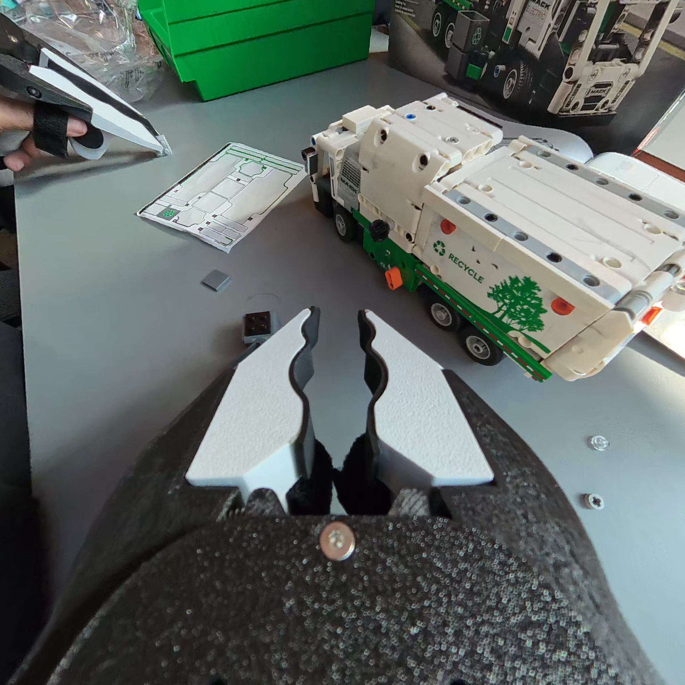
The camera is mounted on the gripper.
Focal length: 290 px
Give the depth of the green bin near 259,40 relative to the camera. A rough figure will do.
About 37 centimeters.

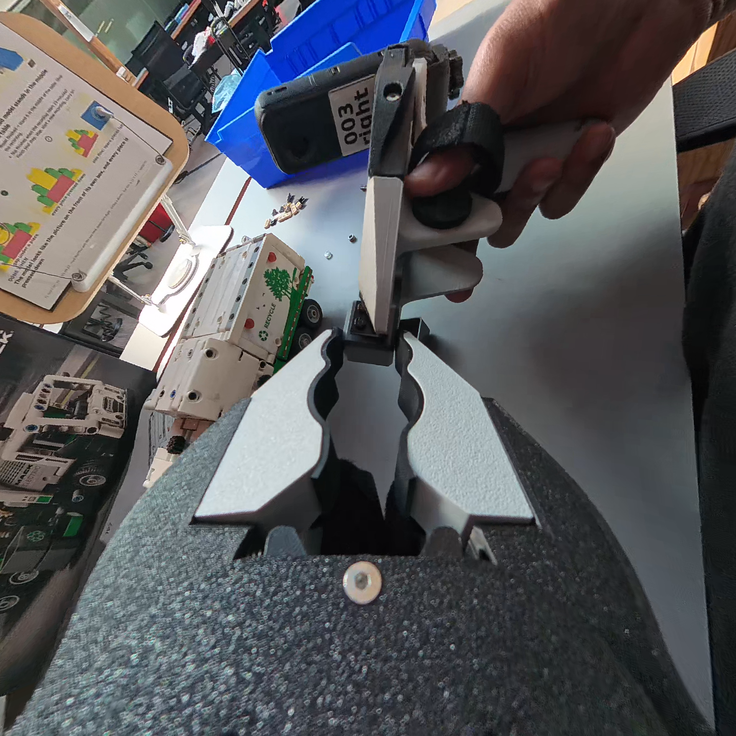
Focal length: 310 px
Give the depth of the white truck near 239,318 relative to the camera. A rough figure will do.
About 23 centimeters.

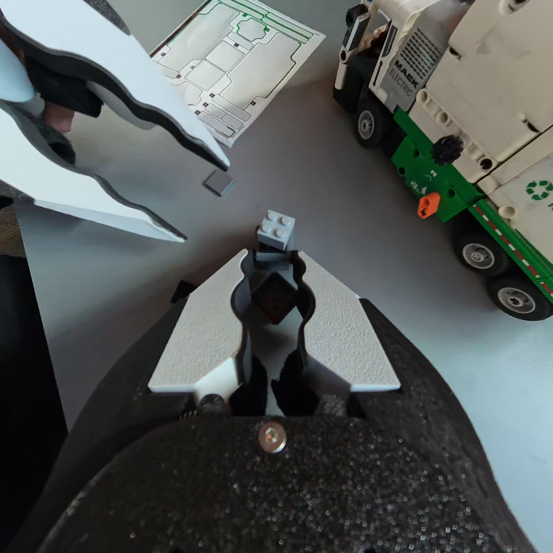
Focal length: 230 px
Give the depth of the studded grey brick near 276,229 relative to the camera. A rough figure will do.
About 13 centimeters.

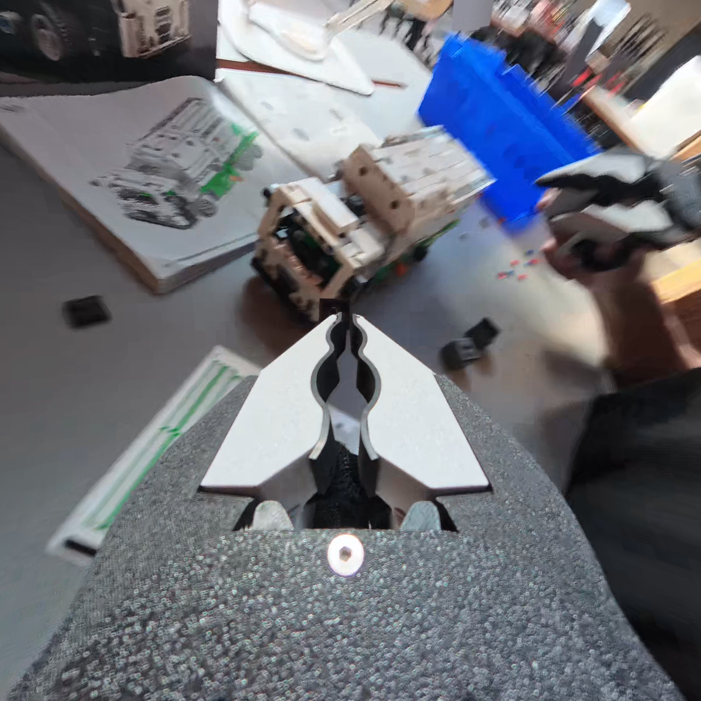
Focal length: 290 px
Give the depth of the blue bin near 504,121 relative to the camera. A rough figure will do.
About 44 centimeters.

